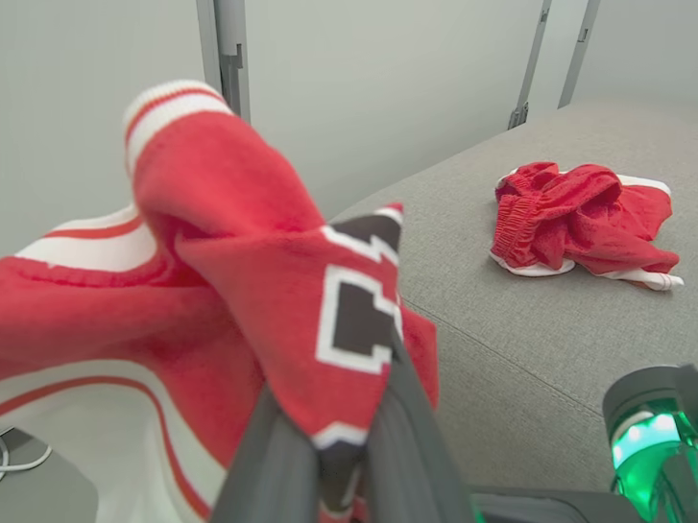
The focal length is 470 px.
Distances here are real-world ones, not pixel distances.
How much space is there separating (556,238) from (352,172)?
62.6 centimetres

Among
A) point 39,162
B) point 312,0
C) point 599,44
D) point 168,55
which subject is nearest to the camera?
point 39,162

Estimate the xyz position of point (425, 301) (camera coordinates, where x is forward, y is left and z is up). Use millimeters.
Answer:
(469, -77, -40)

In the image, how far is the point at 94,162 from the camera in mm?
592

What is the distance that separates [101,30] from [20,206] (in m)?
0.226

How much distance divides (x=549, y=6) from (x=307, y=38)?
96.7 cm

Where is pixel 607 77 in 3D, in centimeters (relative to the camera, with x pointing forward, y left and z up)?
(131.2, -73.6, 52.6)

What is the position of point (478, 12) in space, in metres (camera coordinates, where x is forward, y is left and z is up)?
(1.112, -0.312, 0.598)

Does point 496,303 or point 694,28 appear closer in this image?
point 496,303

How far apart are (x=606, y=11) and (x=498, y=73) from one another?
318 mm

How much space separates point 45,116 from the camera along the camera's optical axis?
527 millimetres

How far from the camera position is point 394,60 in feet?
3.116

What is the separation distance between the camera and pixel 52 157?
0.551 m

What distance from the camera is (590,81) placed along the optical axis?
4.441 feet

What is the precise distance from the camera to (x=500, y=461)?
0.419 metres

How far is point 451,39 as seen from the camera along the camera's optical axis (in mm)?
1075

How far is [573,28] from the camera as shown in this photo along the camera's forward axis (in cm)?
133.7

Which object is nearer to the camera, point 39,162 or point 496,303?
point 496,303

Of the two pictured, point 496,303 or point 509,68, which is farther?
point 509,68

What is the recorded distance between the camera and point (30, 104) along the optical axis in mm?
511

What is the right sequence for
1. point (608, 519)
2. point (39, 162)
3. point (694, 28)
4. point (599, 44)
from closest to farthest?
point (608, 519) < point (39, 162) < point (694, 28) < point (599, 44)

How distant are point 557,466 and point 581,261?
0.189 m

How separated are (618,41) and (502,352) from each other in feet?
4.021
